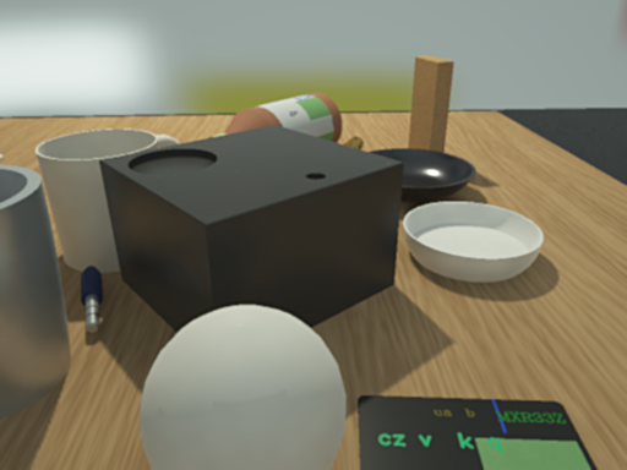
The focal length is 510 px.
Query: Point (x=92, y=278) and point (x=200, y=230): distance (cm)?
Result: 11.9 cm
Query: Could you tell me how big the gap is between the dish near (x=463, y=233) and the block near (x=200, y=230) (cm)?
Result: 2.3 cm
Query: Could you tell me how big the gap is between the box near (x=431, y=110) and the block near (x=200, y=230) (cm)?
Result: 18.2 cm
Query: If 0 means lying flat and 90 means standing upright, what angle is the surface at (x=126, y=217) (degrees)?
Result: 90 degrees
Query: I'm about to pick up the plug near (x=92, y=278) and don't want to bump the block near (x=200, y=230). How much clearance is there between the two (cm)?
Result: 1.1 cm
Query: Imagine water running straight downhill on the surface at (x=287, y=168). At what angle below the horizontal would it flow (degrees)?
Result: 0 degrees
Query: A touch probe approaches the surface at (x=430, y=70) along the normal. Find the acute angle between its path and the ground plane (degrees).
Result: 0 degrees
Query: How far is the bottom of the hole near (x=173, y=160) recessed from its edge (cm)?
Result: 0.5 cm
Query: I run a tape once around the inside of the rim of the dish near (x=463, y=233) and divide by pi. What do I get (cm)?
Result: 8.4 cm
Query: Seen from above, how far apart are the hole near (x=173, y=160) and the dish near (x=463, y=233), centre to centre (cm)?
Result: 18.0 cm
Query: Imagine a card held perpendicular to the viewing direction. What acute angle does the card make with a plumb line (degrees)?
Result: 26 degrees
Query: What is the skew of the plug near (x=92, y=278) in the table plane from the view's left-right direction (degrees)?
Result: 68 degrees
